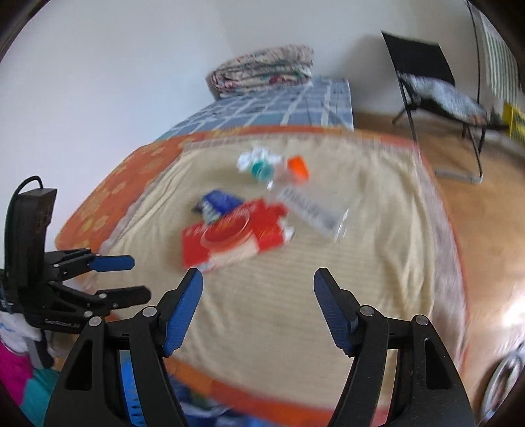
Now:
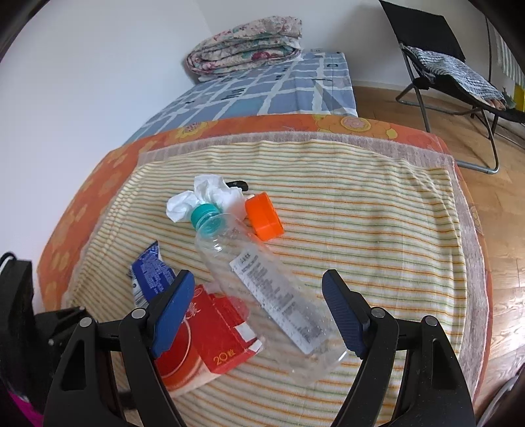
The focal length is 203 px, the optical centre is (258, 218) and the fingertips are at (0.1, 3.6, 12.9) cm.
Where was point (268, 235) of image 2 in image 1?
[301, 177]
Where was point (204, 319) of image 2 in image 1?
[260, 215]
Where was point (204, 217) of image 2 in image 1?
[261, 168]
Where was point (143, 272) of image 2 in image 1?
[213, 198]
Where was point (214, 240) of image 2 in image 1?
[265, 183]
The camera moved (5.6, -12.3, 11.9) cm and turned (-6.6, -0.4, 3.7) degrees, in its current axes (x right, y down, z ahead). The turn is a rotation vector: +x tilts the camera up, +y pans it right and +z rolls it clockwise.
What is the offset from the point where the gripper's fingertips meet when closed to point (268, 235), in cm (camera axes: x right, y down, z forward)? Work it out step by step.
Match in image 1: (301, 177)
Lens distortion: small
With the camera's turn undone = (301, 177) rotated by (6.6, 0.4, -3.7) degrees = (300, 149)
Shift in y = 149 - 235 = -86 px
Pixels from centre = 149 - 218 = -69 px
Depth = (focal length * move down - pixels from centre * move ahead) / shift = (203 * (-12.3) - (-69) * 11.9) / (-86) = (-2496.9 - (-821.1)) / (-86) = -1675.8 / (-86) = 19.5 cm
Right of the camera = (x - centre x) * depth / focal length = (268 - 258) * 19.5 / 203 = 1.0 cm
Down from the camera = (y - centre y) * depth / focal length = (235 - 218) * 19.5 / 203 = 1.6 cm
From the fingertips = (right, down, depth) - fingertips = (1.0, 1.6, 19.5) - (0.1, 3.6, 12.9) = (0.9, -2.0, 6.6) cm
Between the fingers? no
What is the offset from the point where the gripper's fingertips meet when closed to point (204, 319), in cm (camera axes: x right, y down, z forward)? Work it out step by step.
Match in image 1: (260, 215)
Lens distortion: too large to triangulate
Estimated depth ≈ 15.1 cm
Right of the camera ≈ -4.5 cm
Down from the camera ≈ 8.5 cm
From the fingertips = (right, down, depth) - fingertips = (-4.5, 8.5, 15.1) - (0.1, 3.6, 12.9) = (-4.6, 4.9, 2.2) cm
Between the fingers? no
